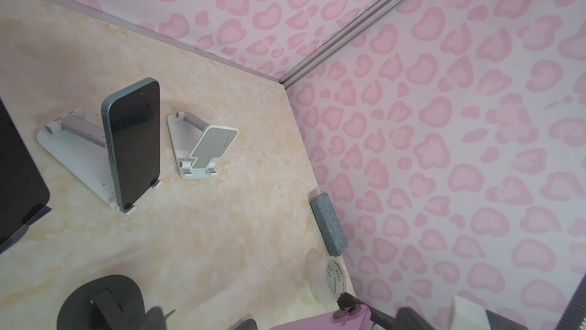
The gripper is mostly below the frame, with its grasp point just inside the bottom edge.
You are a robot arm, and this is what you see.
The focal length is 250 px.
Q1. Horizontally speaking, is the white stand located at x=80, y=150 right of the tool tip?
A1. No.

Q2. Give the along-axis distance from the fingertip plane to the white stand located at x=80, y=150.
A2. About 229 mm.

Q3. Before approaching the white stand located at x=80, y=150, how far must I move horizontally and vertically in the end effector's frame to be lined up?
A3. 249 mm to the left, then 21 mm down.

